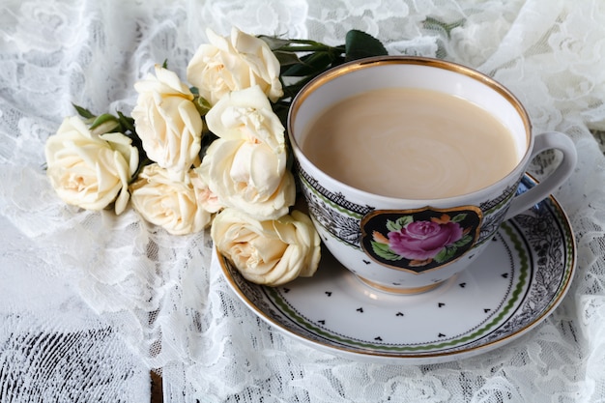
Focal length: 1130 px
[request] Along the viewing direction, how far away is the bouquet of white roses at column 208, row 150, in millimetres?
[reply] The camera is 454 mm from the bouquet of white roses at column 208, row 150.
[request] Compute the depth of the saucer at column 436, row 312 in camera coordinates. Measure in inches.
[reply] 18.3 in or so.
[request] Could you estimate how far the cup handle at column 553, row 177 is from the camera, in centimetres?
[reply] Roughly 46.7 cm.
